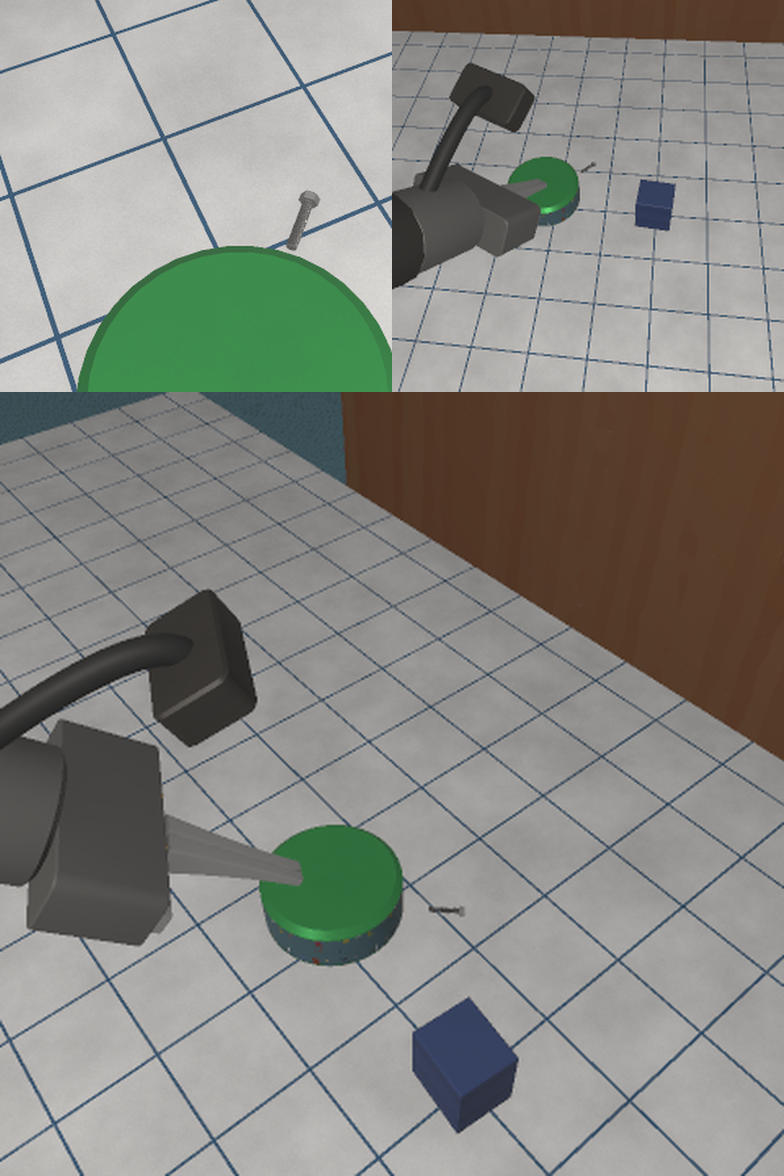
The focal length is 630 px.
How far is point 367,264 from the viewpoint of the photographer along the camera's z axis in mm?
209

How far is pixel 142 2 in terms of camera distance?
0.931 ft

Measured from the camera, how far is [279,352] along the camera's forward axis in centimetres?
16.1

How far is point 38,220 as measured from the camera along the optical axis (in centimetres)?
23.1

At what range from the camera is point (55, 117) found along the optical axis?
255mm

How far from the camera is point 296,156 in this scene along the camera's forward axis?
0.23 m
